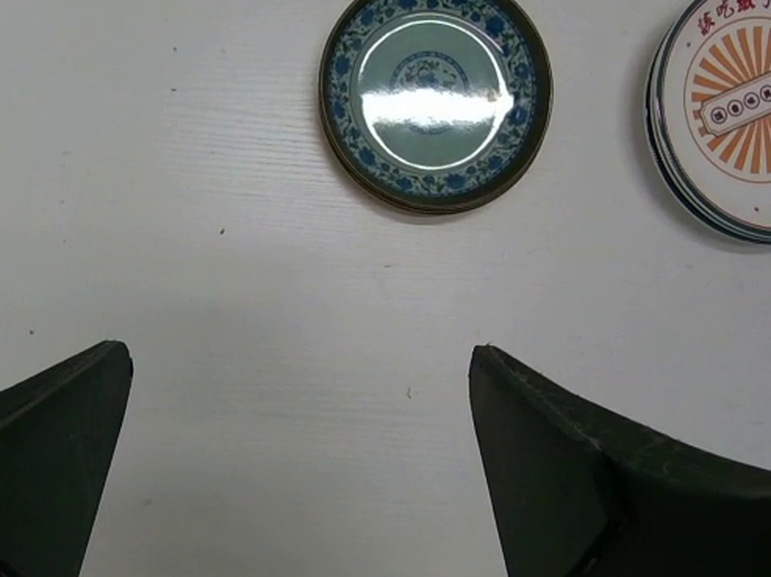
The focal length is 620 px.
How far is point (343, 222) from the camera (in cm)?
40.5
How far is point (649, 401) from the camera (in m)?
0.42
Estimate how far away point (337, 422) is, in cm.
40.5
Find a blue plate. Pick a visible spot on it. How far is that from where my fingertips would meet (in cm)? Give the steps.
Where the fingertips would meet: at (296, 358), depth: about 14.9 cm
Blue plate: at (435, 75), depth: about 40.0 cm
Forward = object depth - fingertip depth = 40.0 - 14.9 = 25.1 cm
Right of the fingertips: about 8.2 cm
Down from the fingertips: about -15.6 cm
Straight-line distance = sqrt(forward^2 + right^2 + down^2) = sqrt(25.1^2 + 8.2^2 + (-15.6)^2) = 30.7 cm
